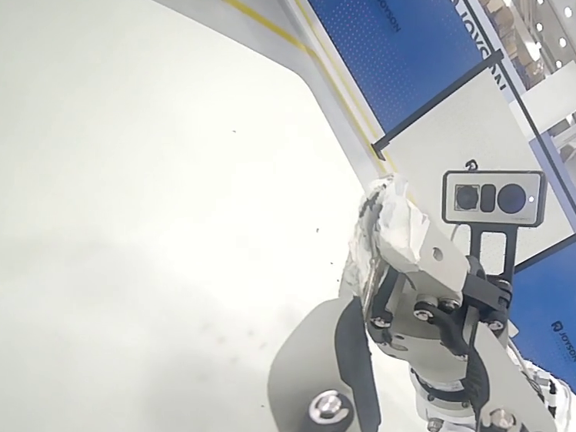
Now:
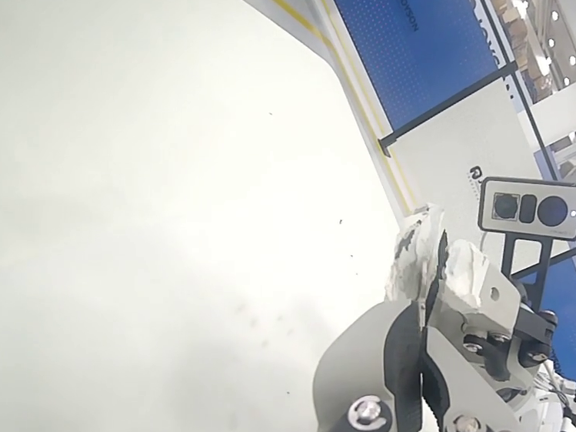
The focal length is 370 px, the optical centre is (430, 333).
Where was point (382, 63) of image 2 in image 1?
[368, 68]
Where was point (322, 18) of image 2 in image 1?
[304, 30]
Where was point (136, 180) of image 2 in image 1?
[94, 214]
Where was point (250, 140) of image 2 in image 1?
[214, 161]
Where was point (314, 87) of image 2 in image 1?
[284, 101]
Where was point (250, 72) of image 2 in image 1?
[211, 94]
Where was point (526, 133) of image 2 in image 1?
[519, 122]
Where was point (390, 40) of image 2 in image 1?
[373, 44]
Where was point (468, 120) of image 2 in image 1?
[459, 114]
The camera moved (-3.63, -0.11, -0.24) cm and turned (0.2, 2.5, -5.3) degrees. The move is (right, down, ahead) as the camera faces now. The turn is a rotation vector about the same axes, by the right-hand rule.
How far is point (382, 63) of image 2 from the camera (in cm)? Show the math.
Match in image 1: (368, 68)
Lens distortion: too large to triangulate
Estimated depth ≈ 256.8 cm
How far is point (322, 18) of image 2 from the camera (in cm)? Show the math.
Match in image 1: (304, 30)
Lens distortion: too large to triangulate
Estimated depth ≈ 256.5 cm
